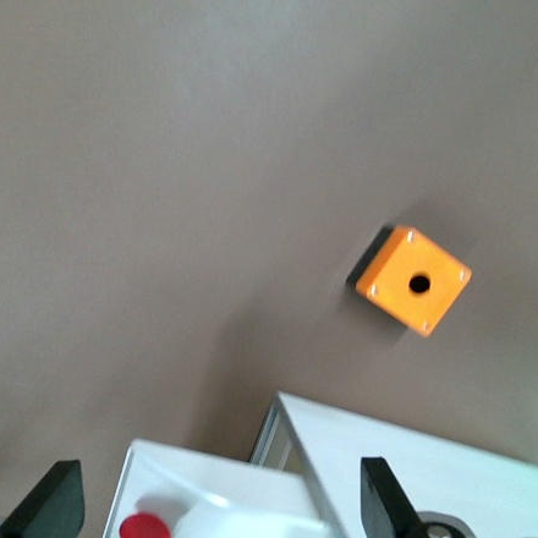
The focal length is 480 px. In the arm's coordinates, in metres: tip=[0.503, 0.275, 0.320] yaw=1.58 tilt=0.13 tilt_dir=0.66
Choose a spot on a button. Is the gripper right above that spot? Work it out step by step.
Button: at (146, 536)
Going straight down, the gripper lands at: (212, 285)
Gap right in the picture ≈ -0.052 m
Gap up in the picture ≈ -0.146 m
Picture right, in the arm's axes = (cos(yaw), sin(yaw)) = (cos(1.58), sin(1.58)) = (-0.009, 1.000)
Picture up, in the arm's axes = (-sin(yaw), cos(yaw)) = (-1.000, -0.009)
Move = gap right · picture right + gap up · picture up = -0.052 · (-0.009, 1.000) + (-0.146) · (-1.000, -0.009) = (0.146, -0.051) m
New position = tip + move = (0.503, 0.275) + (0.146, -0.051) = (0.649, 0.224) m
Length of the move = √(0.146² + (-0.051)²) = 0.155 m
Lined up (within 0.02 m)? 0.155 ≥ 0.02, so no
